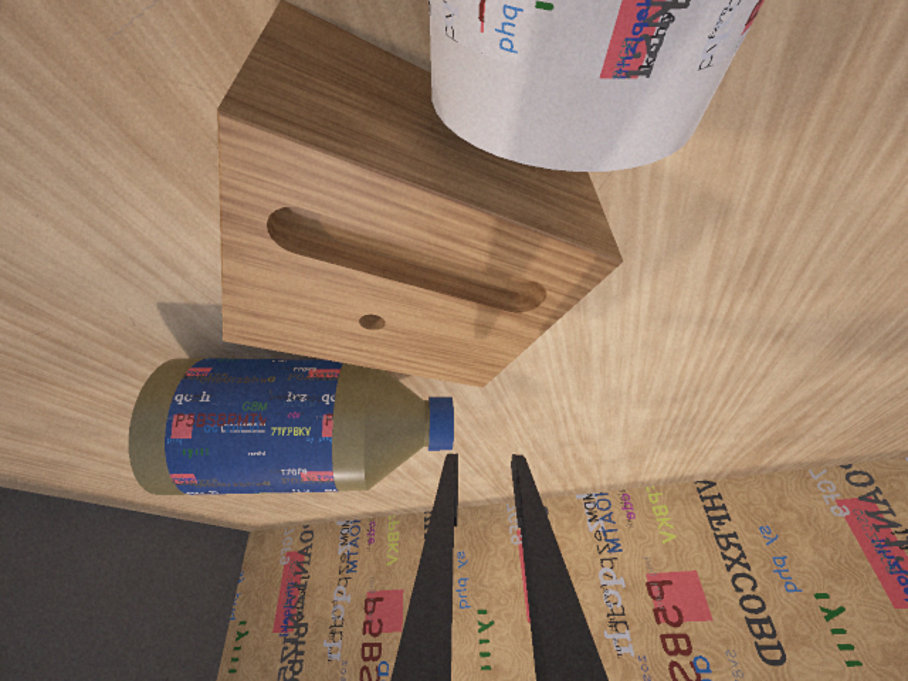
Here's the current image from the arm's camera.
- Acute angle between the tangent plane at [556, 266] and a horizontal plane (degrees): 0 degrees
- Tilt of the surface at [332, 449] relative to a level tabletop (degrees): 49 degrees
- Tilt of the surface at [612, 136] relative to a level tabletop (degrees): 1 degree
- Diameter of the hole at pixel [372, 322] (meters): 0.008 meters
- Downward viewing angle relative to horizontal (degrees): 34 degrees
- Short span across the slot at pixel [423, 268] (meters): 0.013 meters
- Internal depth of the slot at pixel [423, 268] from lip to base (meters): 0.007 meters
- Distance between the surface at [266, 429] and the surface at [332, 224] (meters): 0.124 meters
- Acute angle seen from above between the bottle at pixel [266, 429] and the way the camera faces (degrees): 83 degrees
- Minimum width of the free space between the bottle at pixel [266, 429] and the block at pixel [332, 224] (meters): 0.056 meters
